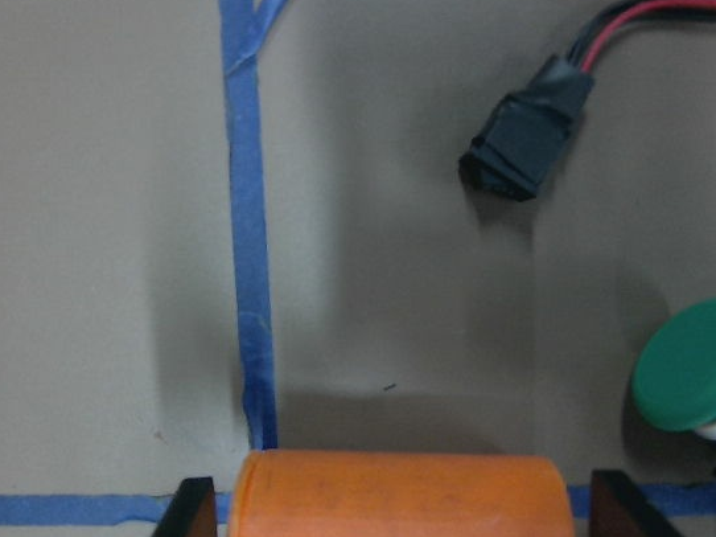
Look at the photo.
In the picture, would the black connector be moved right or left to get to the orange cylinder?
Left
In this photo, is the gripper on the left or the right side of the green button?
Left
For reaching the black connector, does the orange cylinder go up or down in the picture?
Up
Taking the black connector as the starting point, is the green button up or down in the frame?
Down
